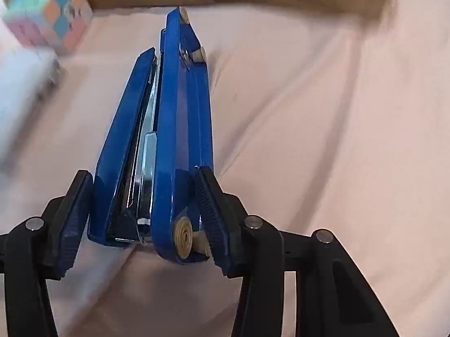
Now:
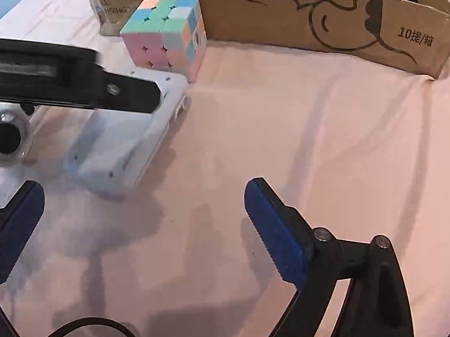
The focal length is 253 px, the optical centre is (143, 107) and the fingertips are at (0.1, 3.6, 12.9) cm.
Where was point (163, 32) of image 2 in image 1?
[28, 11]
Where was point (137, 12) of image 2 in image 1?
out of view
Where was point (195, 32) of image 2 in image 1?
[68, 5]
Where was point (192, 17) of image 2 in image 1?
out of view
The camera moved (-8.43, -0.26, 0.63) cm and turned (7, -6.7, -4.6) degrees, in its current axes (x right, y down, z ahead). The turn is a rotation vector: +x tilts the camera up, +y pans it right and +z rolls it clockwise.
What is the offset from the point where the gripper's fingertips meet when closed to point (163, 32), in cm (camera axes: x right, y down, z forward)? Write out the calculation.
Same point in image 1: (28, 11)
Lens distortion: too large to triangulate
Estimated depth ≈ 19.9 cm
Right of the camera ≈ 1.6 cm
Down from the camera ≈ -6.2 cm
Offset = (right, down, depth) - fingertips = (1.6, -6.2, 19.9) - (0.1, 3.6, 12.9) = (1.5, -9.8, 7.0) cm
Is that point where the fingertips would close? no
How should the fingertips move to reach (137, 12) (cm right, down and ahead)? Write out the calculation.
Same point in image 1: out of view, so can't triangulate
Estimated depth ≈ 23.2 cm
Right of the camera ≈ -0.6 cm
Down from the camera ≈ -9.2 cm
Offset = (right, down, depth) - fingertips = (-0.6, -9.2, 23.2) - (0.1, 3.6, 12.9) = (-0.7, -12.8, 10.3) cm
Is that point where the fingertips would close? no
